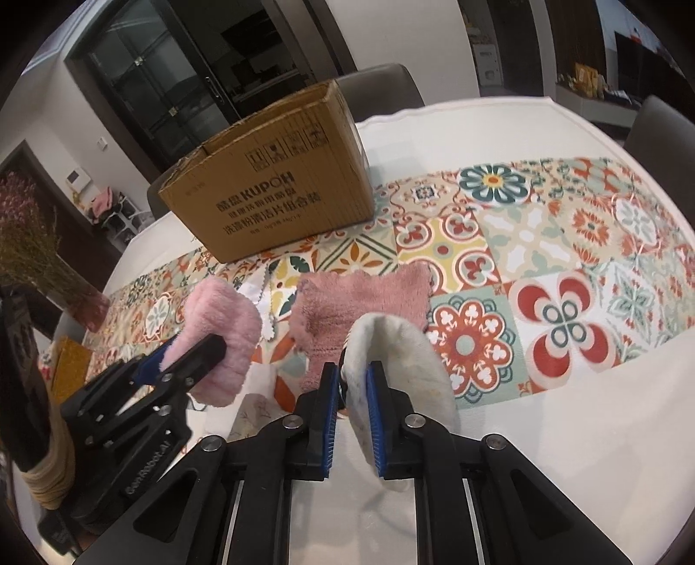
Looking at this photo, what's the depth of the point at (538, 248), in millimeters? Somewhere near 210mm.
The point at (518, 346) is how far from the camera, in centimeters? Roughly 18cm.
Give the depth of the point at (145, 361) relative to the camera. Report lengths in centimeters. It's roughly 13cm from the lens.
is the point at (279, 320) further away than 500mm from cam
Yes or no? no
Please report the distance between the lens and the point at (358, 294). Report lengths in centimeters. 25cm from the camera.
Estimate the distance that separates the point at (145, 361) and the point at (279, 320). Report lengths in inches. roughly 6in
